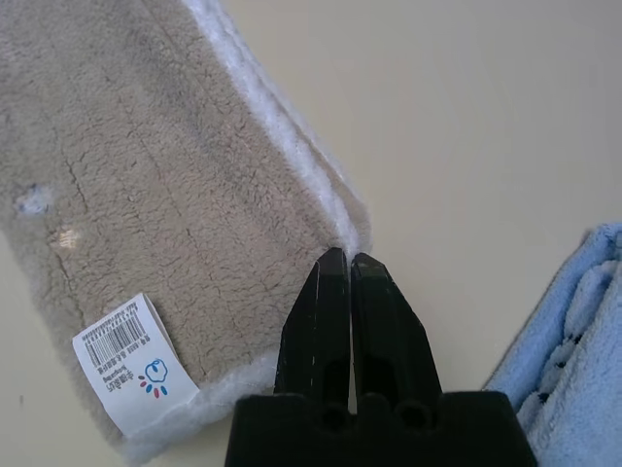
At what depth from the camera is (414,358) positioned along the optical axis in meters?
0.080

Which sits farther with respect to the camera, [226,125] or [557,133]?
[557,133]

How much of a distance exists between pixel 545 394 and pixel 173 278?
0.156 m

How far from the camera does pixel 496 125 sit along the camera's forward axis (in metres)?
0.243

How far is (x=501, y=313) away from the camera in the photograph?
0.651 feet

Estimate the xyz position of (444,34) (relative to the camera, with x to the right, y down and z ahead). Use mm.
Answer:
(92, -135, 255)

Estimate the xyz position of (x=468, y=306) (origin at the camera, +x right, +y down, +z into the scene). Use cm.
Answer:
(8.2, 3.6, 19.3)

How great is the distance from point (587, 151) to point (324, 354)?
280 mm

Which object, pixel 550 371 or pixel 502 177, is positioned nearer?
pixel 550 371

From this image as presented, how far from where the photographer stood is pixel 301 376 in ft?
0.253

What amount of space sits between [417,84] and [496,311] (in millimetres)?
139

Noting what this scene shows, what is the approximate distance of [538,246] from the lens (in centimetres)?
22.2

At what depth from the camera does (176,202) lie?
142 millimetres

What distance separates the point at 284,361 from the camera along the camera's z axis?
8.2 cm

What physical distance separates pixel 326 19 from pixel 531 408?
0.735 ft

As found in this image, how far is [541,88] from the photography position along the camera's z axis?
0.892 ft
